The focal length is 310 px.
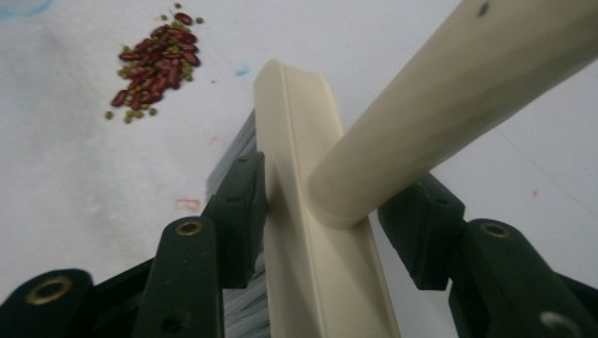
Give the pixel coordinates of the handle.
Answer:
[450, 90]

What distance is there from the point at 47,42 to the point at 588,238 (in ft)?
1.288

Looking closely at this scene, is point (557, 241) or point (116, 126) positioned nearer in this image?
point (557, 241)

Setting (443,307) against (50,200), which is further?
(50,200)

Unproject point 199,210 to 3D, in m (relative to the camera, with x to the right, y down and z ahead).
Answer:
(-0.057, 0.024, 0.177)

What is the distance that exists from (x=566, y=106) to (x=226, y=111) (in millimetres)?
240

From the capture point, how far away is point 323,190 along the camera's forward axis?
0.085 metres

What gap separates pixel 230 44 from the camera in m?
0.239

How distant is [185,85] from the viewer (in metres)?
0.220

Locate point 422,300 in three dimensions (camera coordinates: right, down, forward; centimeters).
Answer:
(6.4, 6.9, 15.8)

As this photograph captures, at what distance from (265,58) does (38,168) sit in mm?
166

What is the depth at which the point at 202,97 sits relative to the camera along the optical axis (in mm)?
215

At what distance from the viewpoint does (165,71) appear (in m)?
0.221

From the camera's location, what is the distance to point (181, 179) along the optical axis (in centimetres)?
18.6

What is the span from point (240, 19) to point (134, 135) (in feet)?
0.426

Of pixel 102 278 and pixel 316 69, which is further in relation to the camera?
pixel 316 69

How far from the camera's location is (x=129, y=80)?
0.722 ft

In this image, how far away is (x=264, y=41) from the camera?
0.241 m
